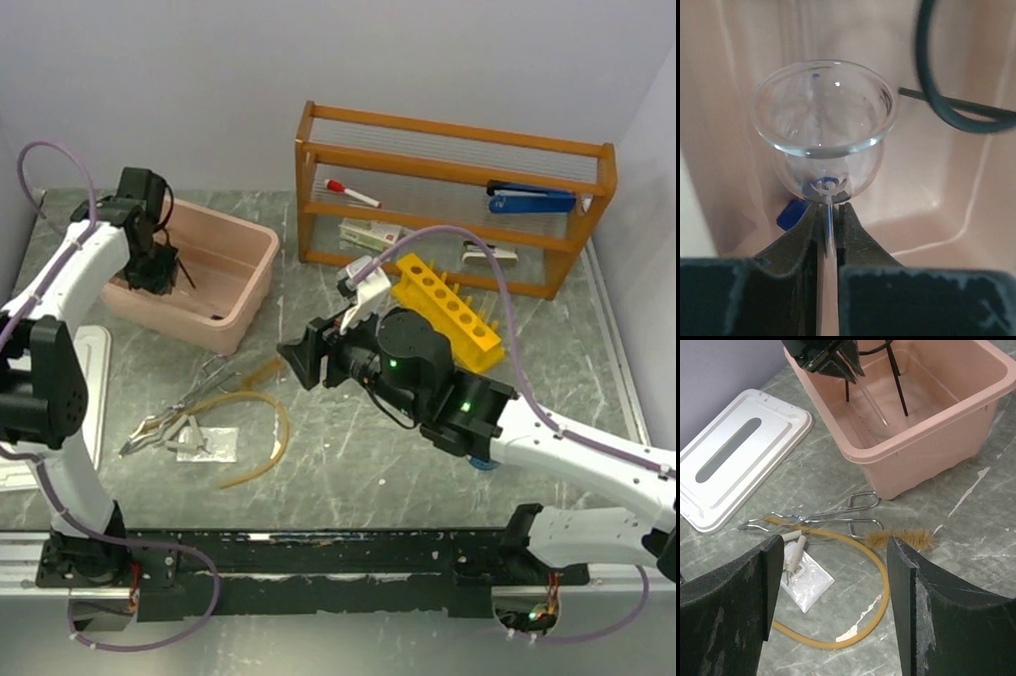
(1) Does the end effector have to travel left to line up with the pink bin at (936, 445)?
Solution: no
(2) How far away along the pointing direction is the pink bin at (936, 445) from the gripper fingertips, in centimetres? Just the number.
Solution: 21
